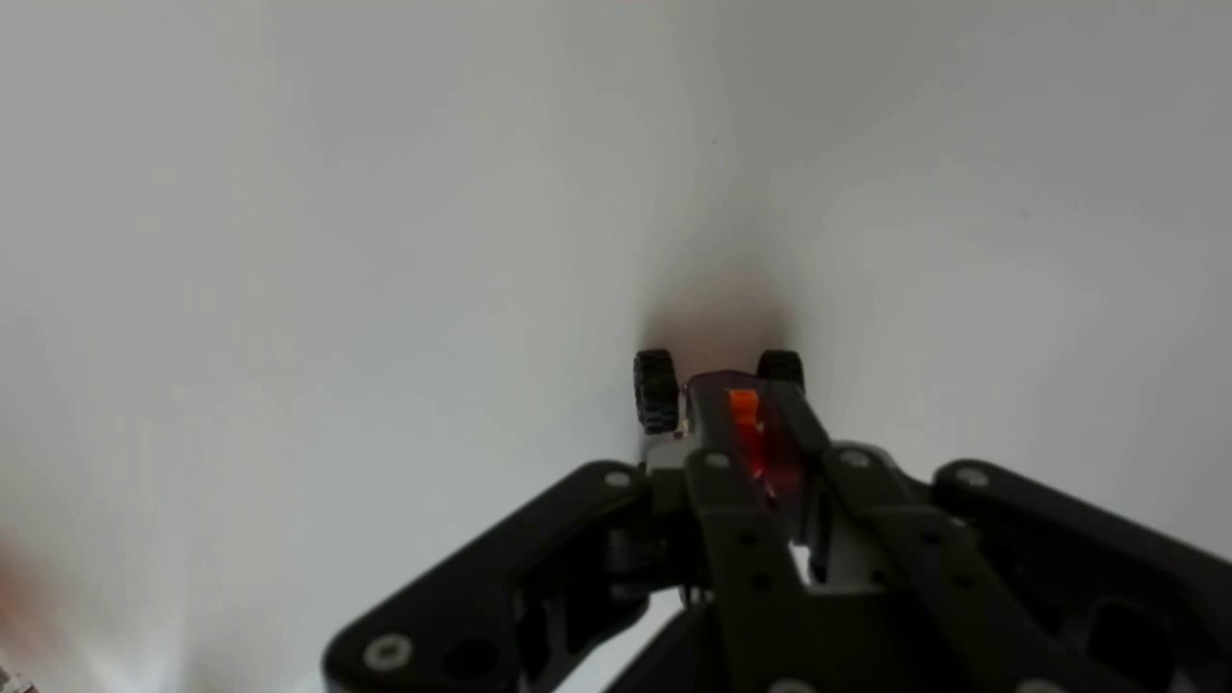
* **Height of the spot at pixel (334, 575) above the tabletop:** 0.0 centimetres
